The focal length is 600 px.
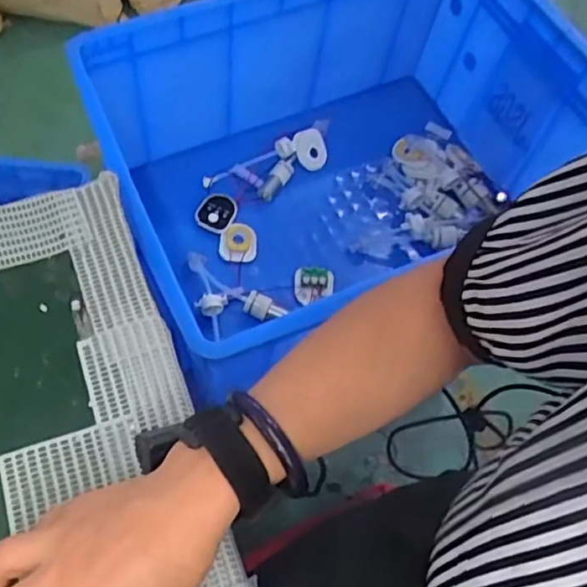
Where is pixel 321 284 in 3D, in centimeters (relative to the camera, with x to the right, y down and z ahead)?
(3.3, -1.1, 78.3)

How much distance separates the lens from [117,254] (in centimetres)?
46.2

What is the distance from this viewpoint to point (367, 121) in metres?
0.91

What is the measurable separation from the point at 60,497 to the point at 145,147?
543 millimetres

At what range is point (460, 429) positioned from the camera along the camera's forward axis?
71.2cm

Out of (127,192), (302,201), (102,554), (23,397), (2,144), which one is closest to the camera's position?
(102,554)

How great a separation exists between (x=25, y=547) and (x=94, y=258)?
0.23m

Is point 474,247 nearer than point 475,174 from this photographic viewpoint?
Yes

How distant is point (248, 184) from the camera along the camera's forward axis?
84.2cm

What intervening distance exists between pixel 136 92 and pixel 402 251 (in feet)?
1.31

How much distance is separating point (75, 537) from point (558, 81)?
2.216ft

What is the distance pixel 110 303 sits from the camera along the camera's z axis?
44.2cm

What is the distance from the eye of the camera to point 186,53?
71.4cm

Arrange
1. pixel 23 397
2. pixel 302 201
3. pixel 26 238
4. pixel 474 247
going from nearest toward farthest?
pixel 474 247 < pixel 23 397 < pixel 26 238 < pixel 302 201

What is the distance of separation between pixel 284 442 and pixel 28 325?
224 millimetres

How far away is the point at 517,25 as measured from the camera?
0.74 meters

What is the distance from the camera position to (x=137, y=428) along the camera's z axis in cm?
40.3

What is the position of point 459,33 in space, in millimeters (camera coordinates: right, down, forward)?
(215, -342, 835)

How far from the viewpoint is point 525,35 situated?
2.430 ft

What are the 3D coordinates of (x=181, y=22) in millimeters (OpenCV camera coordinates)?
(-128, -307, 673)

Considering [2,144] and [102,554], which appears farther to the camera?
[2,144]

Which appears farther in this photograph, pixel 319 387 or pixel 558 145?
pixel 558 145

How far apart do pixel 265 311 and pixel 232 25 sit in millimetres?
342
